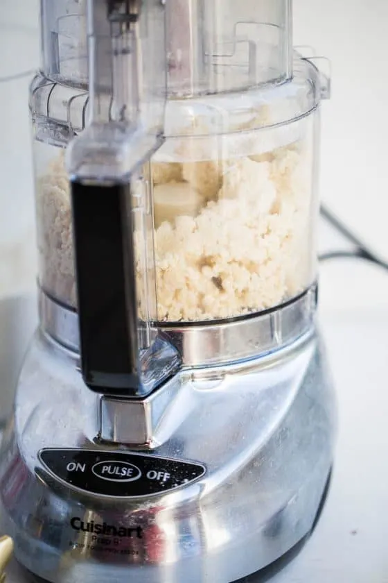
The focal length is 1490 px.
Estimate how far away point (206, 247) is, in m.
0.816
